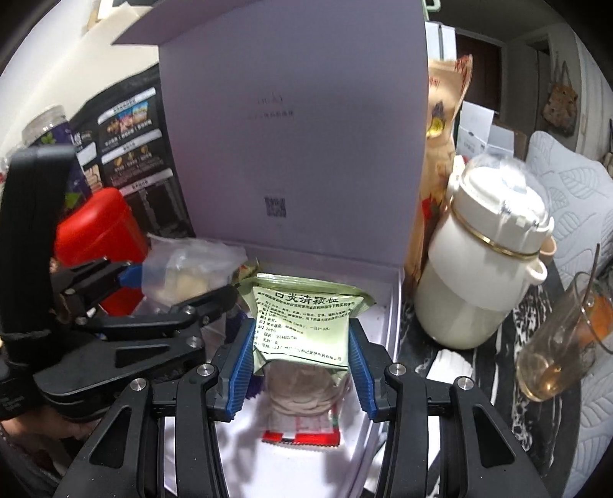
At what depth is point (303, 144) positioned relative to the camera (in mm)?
151

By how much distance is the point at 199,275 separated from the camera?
5.63 inches

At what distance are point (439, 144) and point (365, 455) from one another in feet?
0.671

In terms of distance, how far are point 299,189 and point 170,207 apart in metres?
0.169

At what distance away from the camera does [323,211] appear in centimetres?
18.0

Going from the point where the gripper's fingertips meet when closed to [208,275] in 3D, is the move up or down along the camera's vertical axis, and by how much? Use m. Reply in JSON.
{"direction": "up", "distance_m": 0.027}

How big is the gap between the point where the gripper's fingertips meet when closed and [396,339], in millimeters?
67

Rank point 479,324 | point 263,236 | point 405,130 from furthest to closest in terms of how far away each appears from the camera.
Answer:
point 263,236 > point 479,324 > point 405,130

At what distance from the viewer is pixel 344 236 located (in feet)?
0.617

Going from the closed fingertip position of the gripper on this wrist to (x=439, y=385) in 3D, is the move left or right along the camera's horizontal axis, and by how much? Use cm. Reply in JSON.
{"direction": "right", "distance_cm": 4.9}

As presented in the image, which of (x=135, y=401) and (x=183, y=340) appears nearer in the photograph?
(x=135, y=401)

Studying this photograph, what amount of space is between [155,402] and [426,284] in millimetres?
199

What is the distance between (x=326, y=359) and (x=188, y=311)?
0.075 meters

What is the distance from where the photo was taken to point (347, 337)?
10.9 cm

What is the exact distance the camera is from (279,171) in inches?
6.73

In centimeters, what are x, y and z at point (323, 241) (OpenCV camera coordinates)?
(1.8, -1.6, 19.9)

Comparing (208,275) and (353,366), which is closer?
(353,366)

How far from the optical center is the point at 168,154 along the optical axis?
20.9 cm

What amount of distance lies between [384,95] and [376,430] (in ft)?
0.661

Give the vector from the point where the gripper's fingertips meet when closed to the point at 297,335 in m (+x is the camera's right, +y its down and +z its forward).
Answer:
(-0.003, -0.001, -0.020)

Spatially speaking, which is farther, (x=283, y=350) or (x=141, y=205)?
(x=141, y=205)

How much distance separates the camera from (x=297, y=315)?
4.58 inches

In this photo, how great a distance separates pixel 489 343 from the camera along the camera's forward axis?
17.5 centimetres

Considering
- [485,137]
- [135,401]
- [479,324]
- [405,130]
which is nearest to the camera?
[135,401]

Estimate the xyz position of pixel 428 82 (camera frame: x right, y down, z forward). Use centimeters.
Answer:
(7.7, -10.8, 9.6)

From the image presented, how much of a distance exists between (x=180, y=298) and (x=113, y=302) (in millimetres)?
109

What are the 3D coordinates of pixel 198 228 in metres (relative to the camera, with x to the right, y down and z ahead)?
(-0.115, -0.037, 0.244)
